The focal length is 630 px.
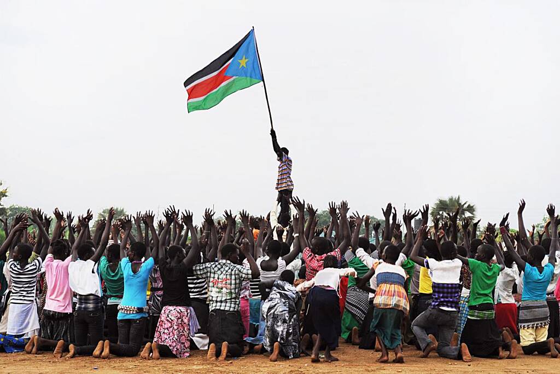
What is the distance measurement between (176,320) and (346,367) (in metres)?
2.42

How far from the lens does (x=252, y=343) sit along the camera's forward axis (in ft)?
30.8

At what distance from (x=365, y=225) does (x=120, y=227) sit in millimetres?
4679

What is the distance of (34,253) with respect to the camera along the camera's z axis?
31.7 ft

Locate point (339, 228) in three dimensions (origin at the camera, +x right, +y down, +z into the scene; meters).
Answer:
(1.00, 0.69, 10.70)

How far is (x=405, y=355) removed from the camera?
919 centimetres

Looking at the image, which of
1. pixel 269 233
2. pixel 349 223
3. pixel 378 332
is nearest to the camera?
pixel 378 332

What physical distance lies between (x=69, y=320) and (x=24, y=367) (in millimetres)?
1275

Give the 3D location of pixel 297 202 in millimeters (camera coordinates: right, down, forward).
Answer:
(313, 278, 11508)

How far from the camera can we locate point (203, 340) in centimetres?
939

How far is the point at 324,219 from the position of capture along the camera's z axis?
55.7 metres

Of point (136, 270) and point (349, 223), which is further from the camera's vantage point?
point (349, 223)

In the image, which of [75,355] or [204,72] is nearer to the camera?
[75,355]

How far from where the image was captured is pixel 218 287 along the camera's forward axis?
344 inches

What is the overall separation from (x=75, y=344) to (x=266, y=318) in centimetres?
275

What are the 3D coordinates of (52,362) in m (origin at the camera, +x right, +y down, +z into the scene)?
(-3.02, 2.33, 8.40)

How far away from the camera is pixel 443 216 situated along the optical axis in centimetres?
2989

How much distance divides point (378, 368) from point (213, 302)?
2.39 metres

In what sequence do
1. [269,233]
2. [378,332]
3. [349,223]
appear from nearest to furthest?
[378,332] → [269,233] → [349,223]

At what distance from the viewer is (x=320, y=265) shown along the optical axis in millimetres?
9062

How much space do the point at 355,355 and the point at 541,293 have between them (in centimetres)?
281

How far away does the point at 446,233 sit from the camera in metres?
11.8

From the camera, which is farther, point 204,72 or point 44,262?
point 204,72
